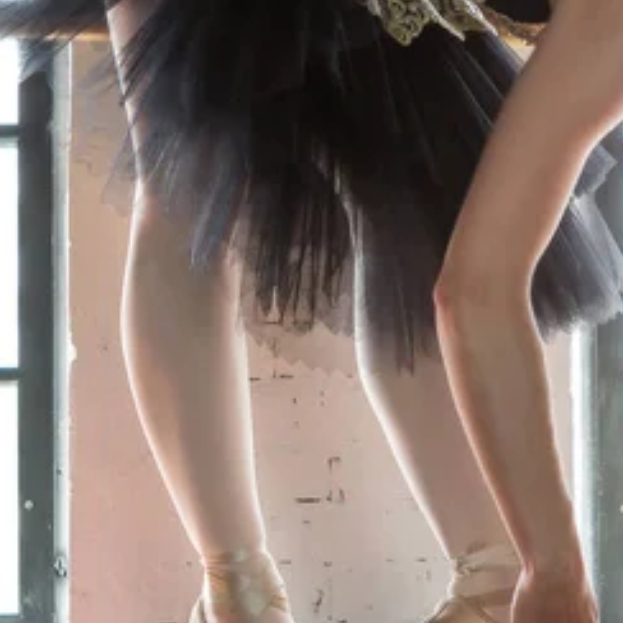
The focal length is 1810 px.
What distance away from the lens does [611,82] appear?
1.19 metres

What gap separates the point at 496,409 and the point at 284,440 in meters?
0.99

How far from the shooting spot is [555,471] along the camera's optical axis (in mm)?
1187

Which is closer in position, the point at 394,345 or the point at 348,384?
the point at 394,345

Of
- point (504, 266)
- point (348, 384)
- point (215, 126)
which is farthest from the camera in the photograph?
point (348, 384)

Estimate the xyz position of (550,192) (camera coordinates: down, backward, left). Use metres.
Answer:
(-0.08, -1.18, -0.16)

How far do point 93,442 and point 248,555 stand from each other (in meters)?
0.63

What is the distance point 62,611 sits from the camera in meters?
2.45

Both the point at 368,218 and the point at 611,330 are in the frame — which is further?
the point at 611,330

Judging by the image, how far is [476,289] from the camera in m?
1.17

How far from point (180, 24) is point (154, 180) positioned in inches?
5.2

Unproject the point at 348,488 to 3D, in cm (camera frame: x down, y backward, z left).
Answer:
(21, -215, -4)

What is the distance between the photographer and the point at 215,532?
1.55m

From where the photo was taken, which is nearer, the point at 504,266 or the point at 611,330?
the point at 504,266

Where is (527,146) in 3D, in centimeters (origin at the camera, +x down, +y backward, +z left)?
(-11, -117, -14)

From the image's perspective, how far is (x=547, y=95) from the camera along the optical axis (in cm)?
118

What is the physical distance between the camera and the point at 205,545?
5.12 ft

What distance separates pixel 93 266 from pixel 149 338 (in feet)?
2.04

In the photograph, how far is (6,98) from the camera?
2516mm

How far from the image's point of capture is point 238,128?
145cm

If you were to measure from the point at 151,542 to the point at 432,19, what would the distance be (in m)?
0.86

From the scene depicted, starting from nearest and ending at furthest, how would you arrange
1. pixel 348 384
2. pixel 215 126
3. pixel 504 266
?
pixel 504 266
pixel 215 126
pixel 348 384

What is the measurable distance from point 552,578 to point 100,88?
0.65 m
